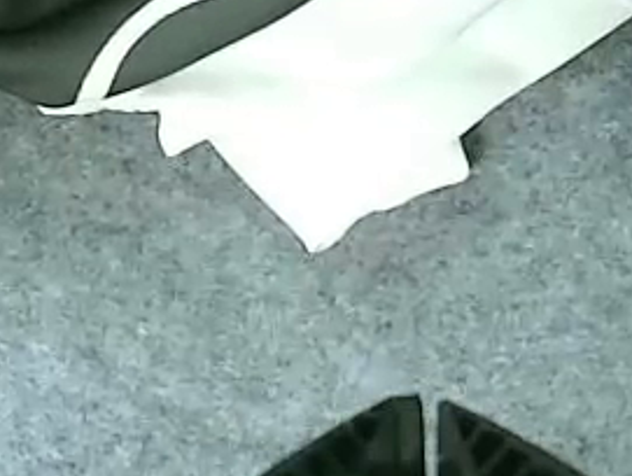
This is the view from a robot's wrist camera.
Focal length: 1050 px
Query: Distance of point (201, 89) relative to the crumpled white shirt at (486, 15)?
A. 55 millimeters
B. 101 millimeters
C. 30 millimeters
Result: A.
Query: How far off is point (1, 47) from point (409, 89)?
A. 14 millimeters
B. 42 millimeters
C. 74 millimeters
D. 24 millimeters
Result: C.
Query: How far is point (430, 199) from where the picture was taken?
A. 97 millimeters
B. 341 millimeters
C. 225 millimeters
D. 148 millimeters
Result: C.
